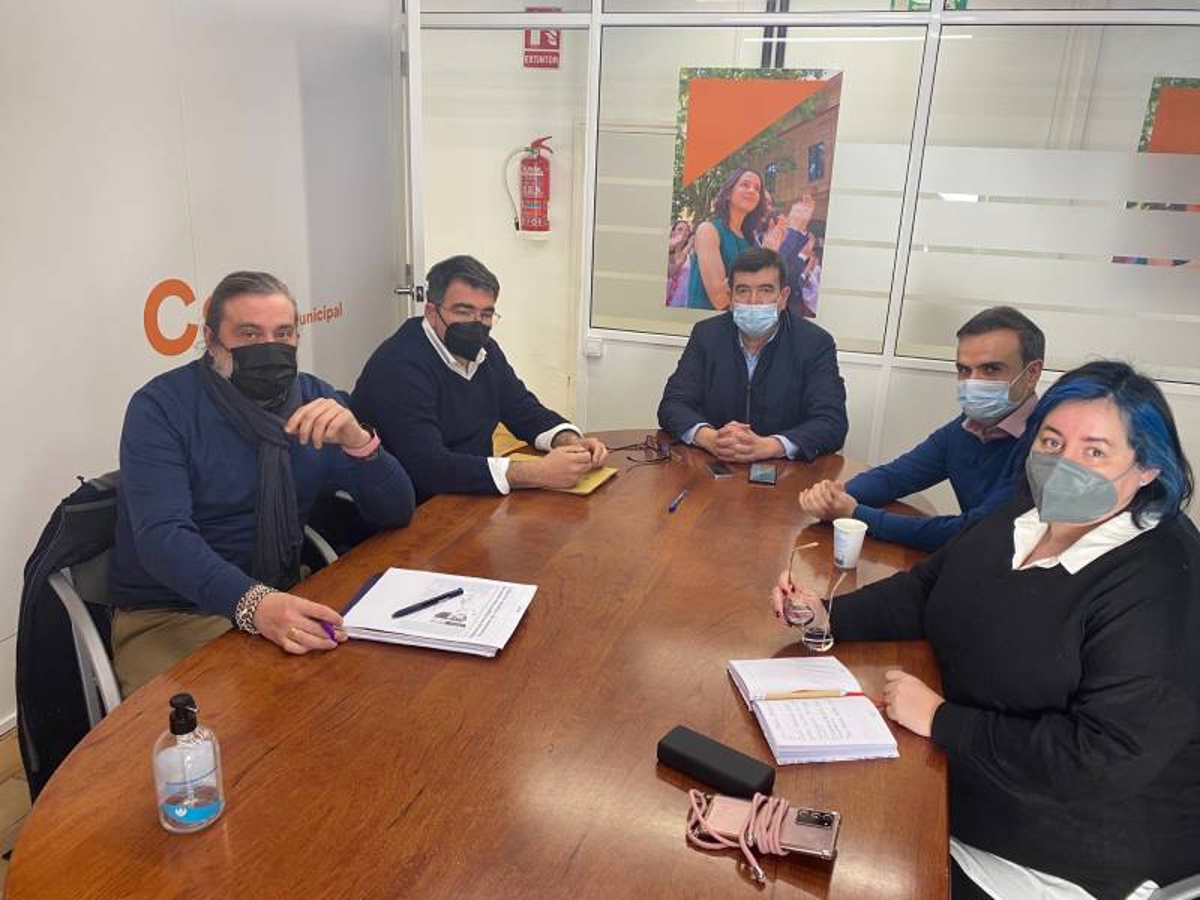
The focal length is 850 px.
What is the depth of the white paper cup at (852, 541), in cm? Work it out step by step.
Opposite edges: (850, 517), (850, 570)
Physical span across the view: about 11.2 cm
Span in pixels = 570 - 517 = 53 px
Depth = focal length * physical span / span in pixels = 850 * 11.2 / 53 = 179.6 cm
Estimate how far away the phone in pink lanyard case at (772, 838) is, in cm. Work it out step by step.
Opposite edges: (684, 833), (837, 844)
Physical span across the view: about 18.3 cm
Span in pixels = sqrt((837 - 684)^2 + (844 - 833)^2) = 153 px
Depth = focal length * physical span / span in pixels = 850 * 18.3 / 153 = 101.7 cm
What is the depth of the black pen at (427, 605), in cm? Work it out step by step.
Opposite edges: (391, 617), (463, 589)
Physical span across the view: about 13.5 cm
Span in pixels = sqrt((463 - 391)^2 + (617 - 589)^2) = 77 px
Depth = focal length * physical span / span in pixels = 850 * 13.5 / 77 = 149.0 cm
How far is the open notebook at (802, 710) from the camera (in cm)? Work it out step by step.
Opposite edges: (727, 663), (897, 757)
Physical span across the view: about 28.8 cm
Span in pixels = sqrt((897 - 727)^2 + (757 - 663)^2) = 194 px
Depth = focal length * physical span / span in pixels = 850 * 28.8 / 194 = 126.2 cm
